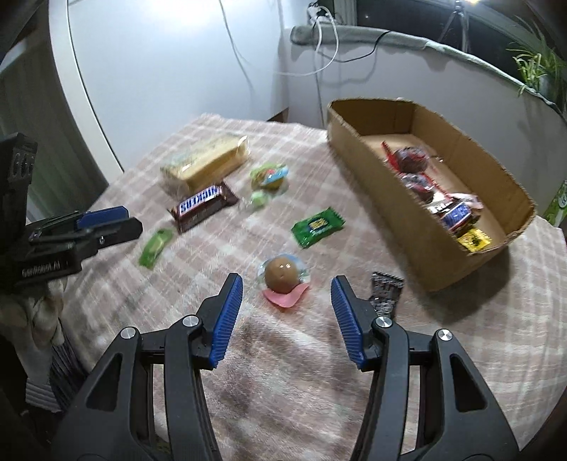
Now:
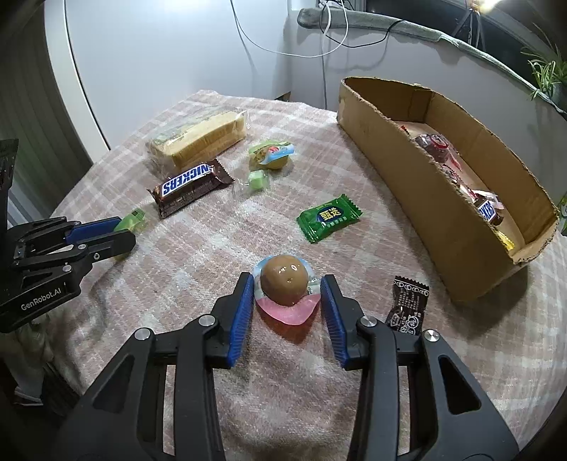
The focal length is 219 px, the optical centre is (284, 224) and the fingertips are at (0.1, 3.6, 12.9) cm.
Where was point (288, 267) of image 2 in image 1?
[283, 265]
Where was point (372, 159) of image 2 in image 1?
[357, 173]
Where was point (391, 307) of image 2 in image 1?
[368, 297]
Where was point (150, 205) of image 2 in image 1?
[169, 221]
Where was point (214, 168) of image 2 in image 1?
[222, 189]
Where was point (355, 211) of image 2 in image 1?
[339, 220]
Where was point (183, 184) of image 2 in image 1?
[197, 204]
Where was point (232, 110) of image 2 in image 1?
[234, 137]
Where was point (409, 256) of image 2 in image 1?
[387, 255]
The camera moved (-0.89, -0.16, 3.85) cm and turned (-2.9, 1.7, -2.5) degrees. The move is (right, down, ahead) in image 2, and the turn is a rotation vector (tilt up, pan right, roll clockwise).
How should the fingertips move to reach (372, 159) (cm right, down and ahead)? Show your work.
Match in image 1: (357, 173)
Lens distortion: too large to triangulate
Depth by eye ≈ 19.3 cm
Right of the camera ≈ 8.5 cm
Down from the camera ≈ -6.3 cm
From the fingertips = (right, down, depth) - fingertips = (8.5, -6.3, 19.3) - (0.1, 3.6, 12.9) = (8.4, -9.9, 6.4) cm
Would closing now pinch that exact spot? no
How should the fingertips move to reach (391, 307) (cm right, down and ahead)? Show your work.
Match in image 1: (368, 297)
Lens distortion: too large to triangulate
Depth by eye ≈ 11.8 cm
Right of the camera ≈ 6.7 cm
Down from the camera ≈ 5.2 cm
From the fingertips = (right, down, depth) - fingertips = (6.7, 5.2, 11.8) - (0.1, 3.6, 12.9) = (6.6, 1.6, -1.1) cm
Would closing now pinch that exact spot? no
